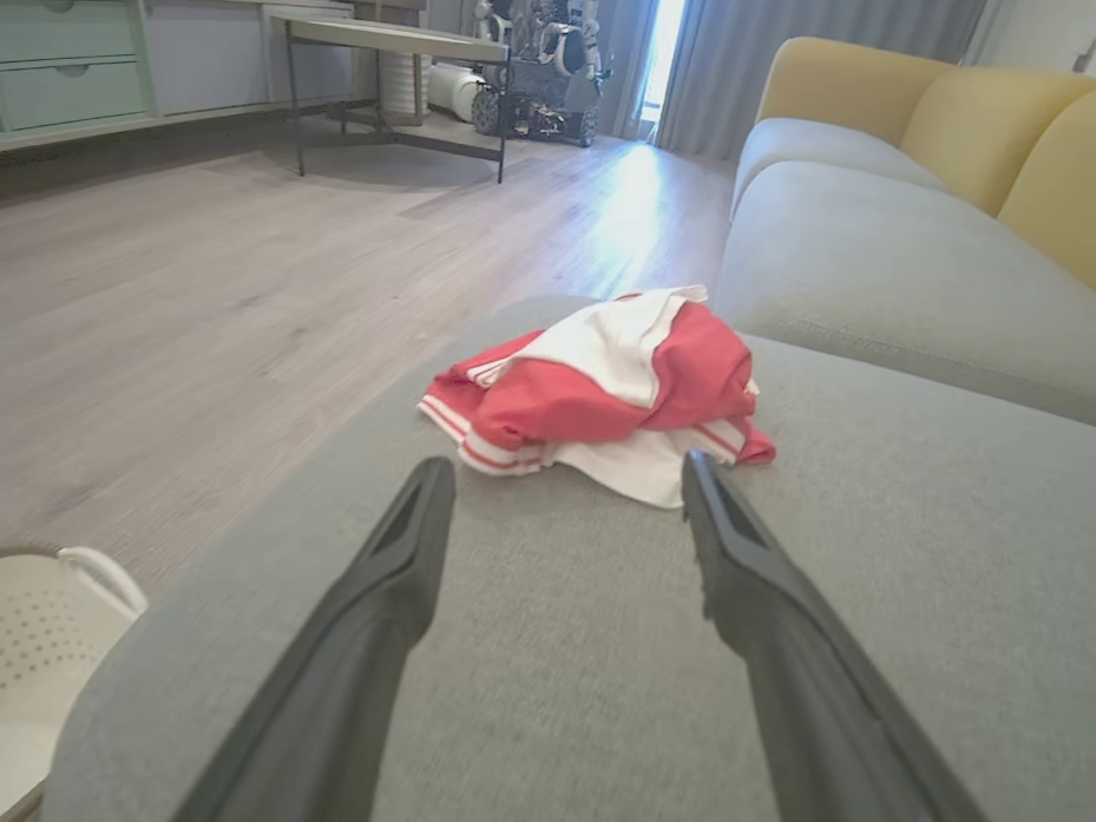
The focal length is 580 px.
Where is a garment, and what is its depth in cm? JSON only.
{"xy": [610, 392], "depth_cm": 29.3}
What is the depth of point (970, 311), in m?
0.667
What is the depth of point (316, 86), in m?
2.277
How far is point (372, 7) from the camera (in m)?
2.431
